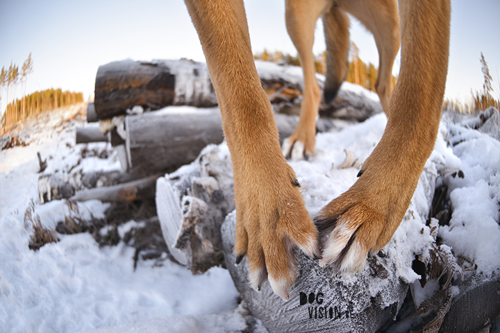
The distance from the camera to the stacked wood pile seen at (172, 128) is 1.57 m.
